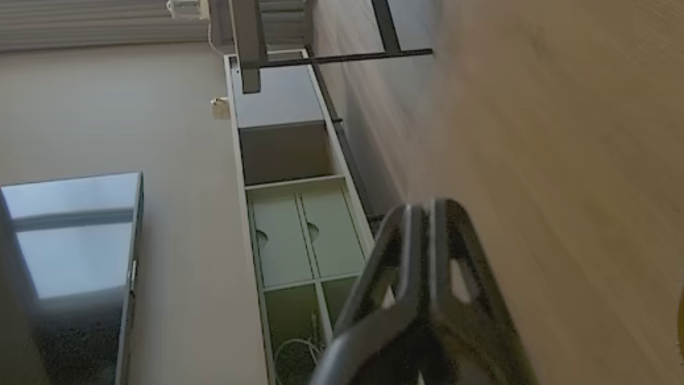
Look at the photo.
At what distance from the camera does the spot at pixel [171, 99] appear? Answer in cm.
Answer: Close to 325.0 cm.
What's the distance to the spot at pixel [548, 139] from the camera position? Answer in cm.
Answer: 102.1 cm or so.
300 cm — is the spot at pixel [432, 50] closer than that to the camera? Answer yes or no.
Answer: Yes.
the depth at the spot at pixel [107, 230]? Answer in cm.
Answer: It's 236.2 cm away.
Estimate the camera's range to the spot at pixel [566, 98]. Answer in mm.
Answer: It's about 944 mm away.
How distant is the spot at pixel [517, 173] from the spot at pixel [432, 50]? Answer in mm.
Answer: approx 511 mm
